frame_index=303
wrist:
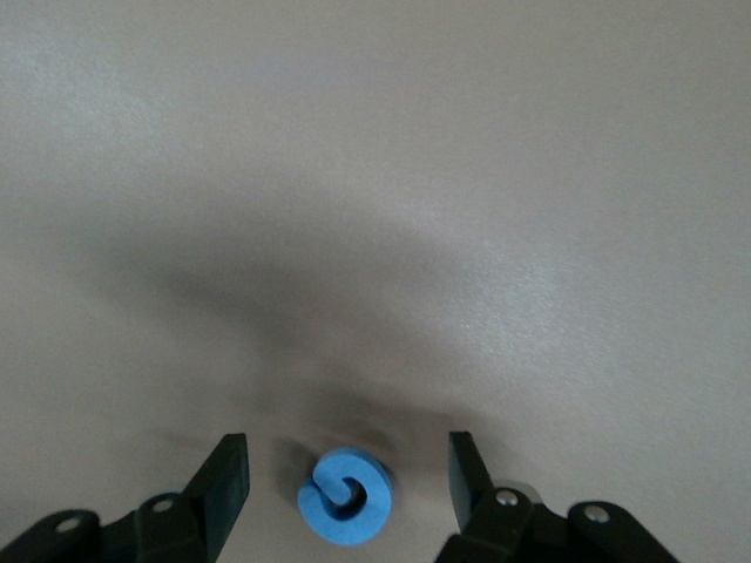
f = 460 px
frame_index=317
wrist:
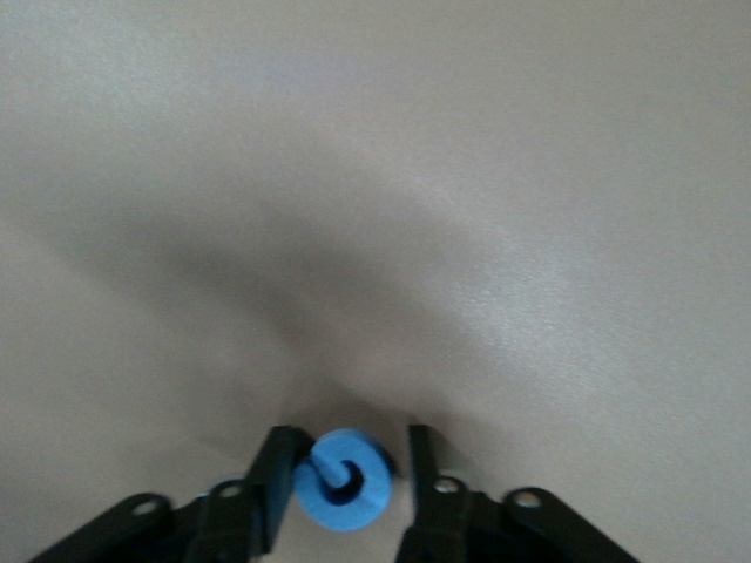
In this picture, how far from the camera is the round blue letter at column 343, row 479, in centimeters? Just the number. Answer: 14.5
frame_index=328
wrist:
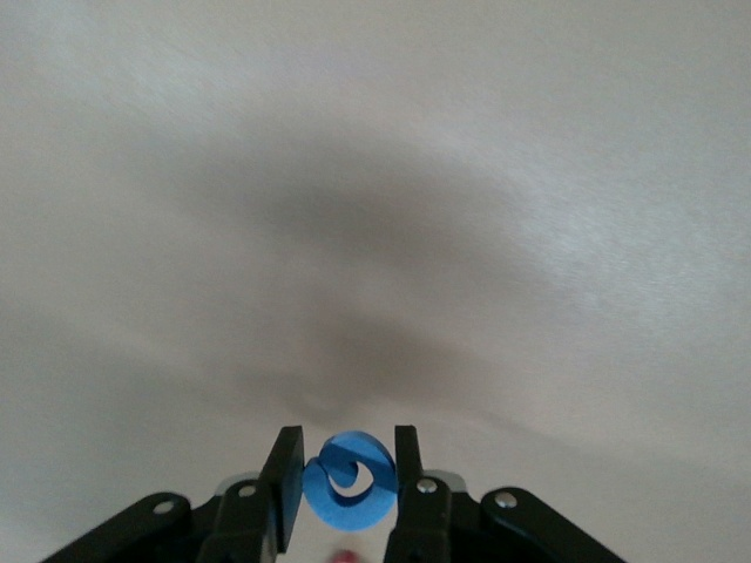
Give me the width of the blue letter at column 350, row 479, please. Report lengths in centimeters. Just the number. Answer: 3.1
